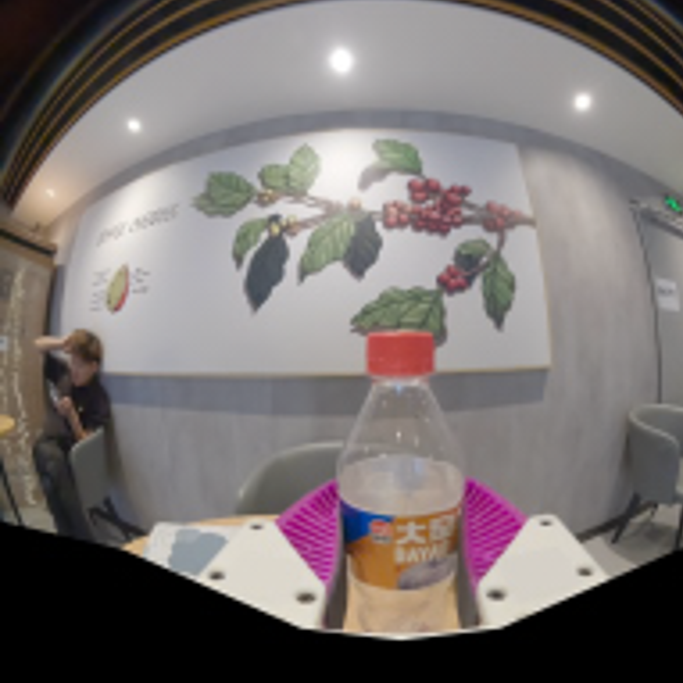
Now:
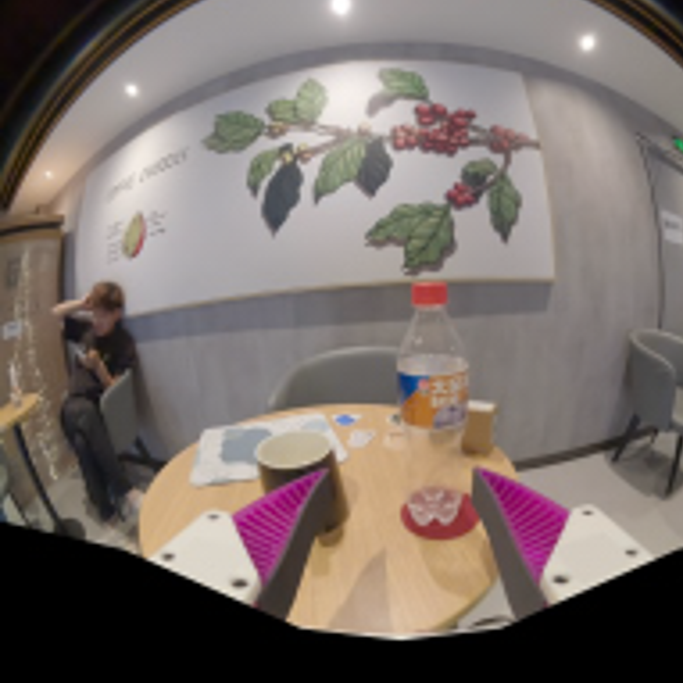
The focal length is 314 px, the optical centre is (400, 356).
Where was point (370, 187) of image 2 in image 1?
[358, 268]
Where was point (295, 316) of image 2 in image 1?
[272, 402]
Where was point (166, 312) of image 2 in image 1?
[142, 378]
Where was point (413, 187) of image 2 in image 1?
[403, 270]
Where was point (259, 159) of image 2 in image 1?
[246, 227]
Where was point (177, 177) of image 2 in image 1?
[164, 234]
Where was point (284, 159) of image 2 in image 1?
[271, 230]
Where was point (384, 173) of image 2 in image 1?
[373, 253]
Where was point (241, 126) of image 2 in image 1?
[232, 190]
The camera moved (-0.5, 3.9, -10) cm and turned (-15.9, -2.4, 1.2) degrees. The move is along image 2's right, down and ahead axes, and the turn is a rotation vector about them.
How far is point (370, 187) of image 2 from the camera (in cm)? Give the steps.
Same point in image 1: (358, 268)
Lens distortion: too large to triangulate
Depth ~ 120.7 cm
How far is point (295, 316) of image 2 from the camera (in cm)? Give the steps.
Same point in image 1: (272, 402)
Lens distortion: too large to triangulate
Depth ~ 136.9 cm
